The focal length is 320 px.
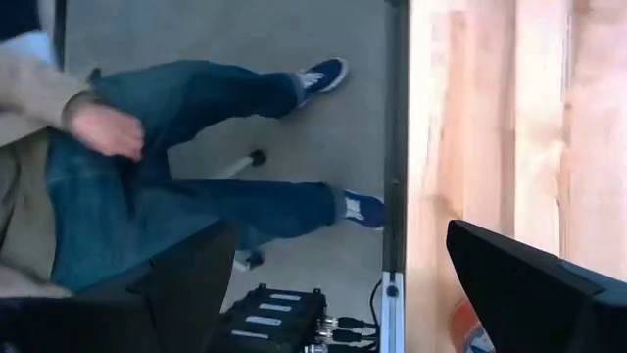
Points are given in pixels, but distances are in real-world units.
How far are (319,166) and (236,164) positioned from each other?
11.70 inches

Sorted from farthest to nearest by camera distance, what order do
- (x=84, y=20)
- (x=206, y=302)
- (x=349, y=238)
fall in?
(x=84, y=20) > (x=349, y=238) > (x=206, y=302)

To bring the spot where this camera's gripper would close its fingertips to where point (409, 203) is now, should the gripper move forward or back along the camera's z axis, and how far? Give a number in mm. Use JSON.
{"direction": "forward", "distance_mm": 199}

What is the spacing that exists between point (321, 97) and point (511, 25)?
80.4 cm

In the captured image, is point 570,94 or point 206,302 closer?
point 206,302

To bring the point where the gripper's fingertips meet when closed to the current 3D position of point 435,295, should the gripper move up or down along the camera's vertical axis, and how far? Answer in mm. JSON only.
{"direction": "down", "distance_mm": 95}

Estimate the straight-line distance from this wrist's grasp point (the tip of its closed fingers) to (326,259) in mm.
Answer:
946

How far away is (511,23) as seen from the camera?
28.9cm

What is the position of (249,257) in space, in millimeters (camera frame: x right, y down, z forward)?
(-242, 276, 1085)

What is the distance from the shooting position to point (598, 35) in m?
0.273

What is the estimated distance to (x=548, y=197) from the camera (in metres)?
0.280

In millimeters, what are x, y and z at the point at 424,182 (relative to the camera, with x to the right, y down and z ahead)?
(100, 6, 304)

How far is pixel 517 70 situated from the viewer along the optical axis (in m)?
0.287

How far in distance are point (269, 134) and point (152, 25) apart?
29.06 inches

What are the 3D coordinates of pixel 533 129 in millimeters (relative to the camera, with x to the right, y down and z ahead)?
(192, -42, 283)

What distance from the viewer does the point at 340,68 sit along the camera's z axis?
1.020 m

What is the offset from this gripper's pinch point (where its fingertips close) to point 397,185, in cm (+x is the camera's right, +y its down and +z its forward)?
(6.5, -1.0, 20.0)

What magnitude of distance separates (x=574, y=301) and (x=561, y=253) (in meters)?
0.274

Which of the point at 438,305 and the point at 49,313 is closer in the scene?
the point at 49,313

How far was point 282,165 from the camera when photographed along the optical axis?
108.3 cm

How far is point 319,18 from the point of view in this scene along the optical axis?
108.1 cm

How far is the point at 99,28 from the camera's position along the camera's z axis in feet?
4.456

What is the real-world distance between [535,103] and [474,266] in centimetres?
25.9

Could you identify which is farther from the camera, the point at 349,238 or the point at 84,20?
the point at 84,20

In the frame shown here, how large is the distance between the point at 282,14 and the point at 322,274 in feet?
2.987

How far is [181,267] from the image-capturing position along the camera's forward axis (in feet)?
0.233

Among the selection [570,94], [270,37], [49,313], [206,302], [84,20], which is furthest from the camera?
[84,20]
